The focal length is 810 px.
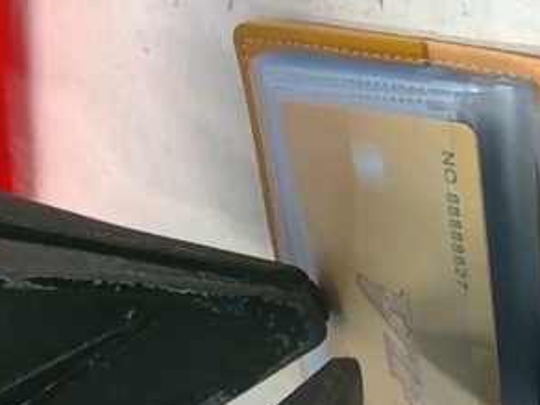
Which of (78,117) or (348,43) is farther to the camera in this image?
(78,117)

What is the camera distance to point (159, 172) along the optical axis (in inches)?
10.55

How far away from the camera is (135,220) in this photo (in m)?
0.299

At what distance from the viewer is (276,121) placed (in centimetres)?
17.3

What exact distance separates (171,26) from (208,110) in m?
0.023

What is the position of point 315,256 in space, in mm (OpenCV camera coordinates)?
(10, 12, 178)

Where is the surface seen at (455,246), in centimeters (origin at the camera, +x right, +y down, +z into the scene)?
(3.2, 0.8, 13.7)

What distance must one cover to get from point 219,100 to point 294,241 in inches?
2.11

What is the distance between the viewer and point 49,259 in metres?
0.156

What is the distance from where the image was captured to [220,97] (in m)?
0.218

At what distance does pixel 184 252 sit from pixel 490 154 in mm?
69

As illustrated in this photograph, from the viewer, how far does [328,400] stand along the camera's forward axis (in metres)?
0.117

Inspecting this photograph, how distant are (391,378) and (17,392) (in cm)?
7.1

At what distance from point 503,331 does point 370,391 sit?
0.049m

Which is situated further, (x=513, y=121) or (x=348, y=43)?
(x=348, y=43)

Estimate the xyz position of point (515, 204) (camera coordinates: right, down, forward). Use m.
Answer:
(0.040, 0.000, 0.129)

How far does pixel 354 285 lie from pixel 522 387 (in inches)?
1.71

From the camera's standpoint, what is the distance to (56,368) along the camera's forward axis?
0.160 meters

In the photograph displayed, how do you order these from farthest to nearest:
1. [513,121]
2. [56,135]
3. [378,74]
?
1. [56,135]
2. [378,74]
3. [513,121]

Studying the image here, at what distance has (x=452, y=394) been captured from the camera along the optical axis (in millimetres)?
151

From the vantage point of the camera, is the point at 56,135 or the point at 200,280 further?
the point at 56,135

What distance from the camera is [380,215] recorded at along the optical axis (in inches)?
6.02

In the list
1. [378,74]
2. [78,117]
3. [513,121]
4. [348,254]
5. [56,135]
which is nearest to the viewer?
[513,121]
